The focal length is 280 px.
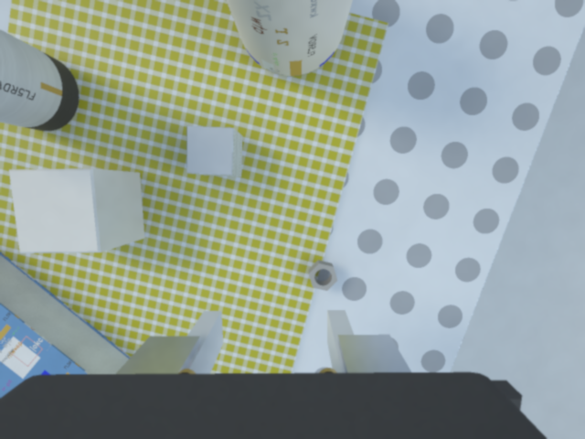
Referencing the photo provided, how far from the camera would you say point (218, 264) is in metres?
0.22

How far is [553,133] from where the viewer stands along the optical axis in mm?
910

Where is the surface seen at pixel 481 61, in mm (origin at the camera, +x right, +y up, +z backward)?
(135, 113, -197)

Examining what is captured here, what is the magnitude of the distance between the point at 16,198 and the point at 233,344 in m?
0.17

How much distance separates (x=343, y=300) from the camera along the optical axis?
0.22 m

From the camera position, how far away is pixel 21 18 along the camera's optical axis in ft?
0.65

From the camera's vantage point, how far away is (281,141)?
0.672ft

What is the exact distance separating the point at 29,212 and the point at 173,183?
83 millimetres

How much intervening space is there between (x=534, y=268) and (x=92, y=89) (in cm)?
127.9

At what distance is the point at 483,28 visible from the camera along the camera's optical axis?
194mm

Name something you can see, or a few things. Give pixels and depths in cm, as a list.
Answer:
- book [46,334]: 19.7 cm
- nut [325,283]: 21.1 cm
- cube [214,151]: 17.7 cm

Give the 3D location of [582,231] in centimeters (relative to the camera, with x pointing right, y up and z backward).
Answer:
(99.6, -4.2, -94.6)

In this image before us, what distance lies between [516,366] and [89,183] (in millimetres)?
1382

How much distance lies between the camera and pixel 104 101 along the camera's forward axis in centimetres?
20.4

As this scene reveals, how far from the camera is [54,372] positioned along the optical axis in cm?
19.5
